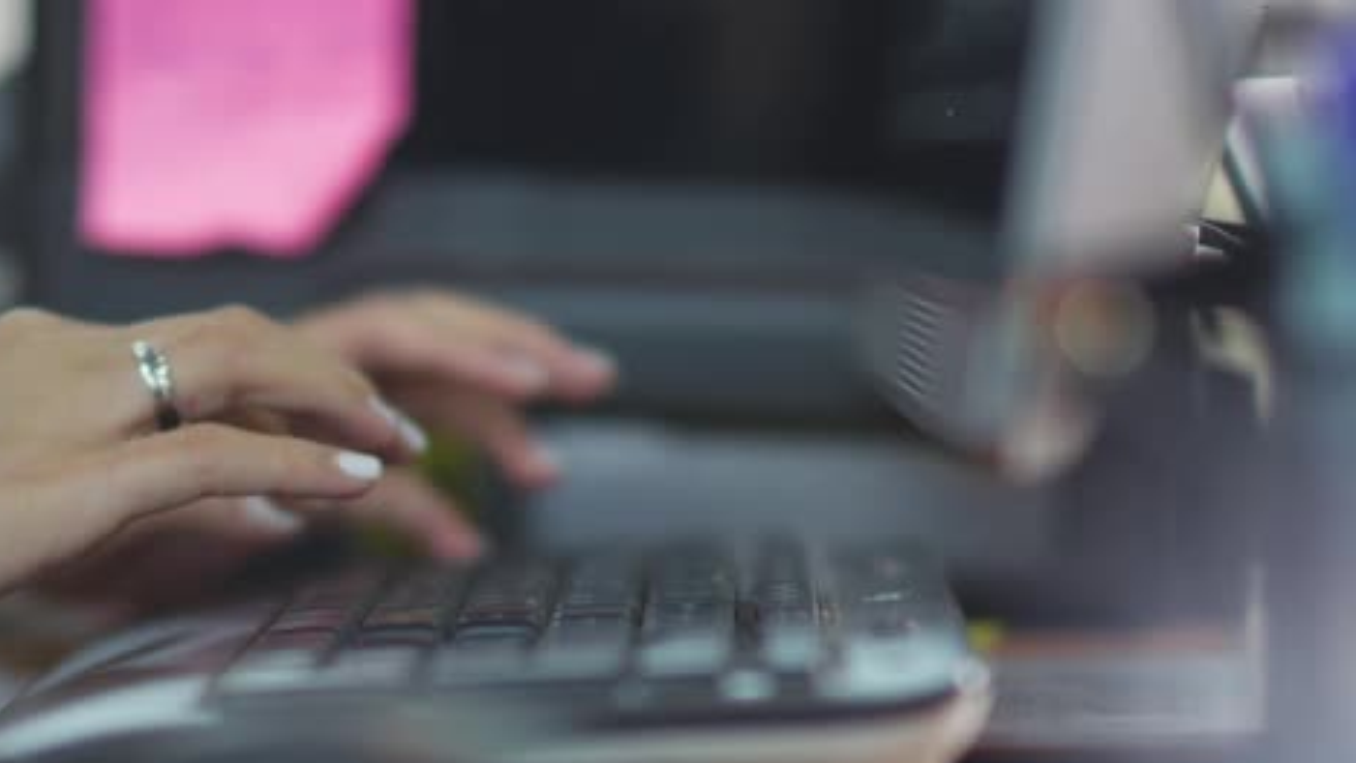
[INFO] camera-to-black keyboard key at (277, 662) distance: 58 cm.
